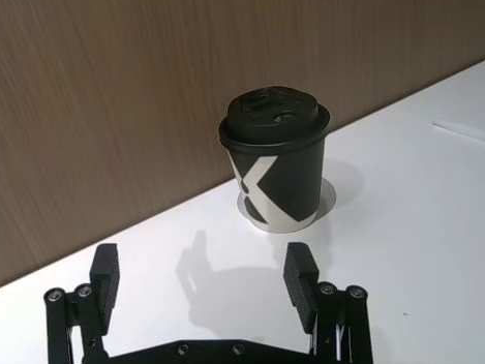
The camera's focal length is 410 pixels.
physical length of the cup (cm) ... 12.3
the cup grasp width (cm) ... 7.4
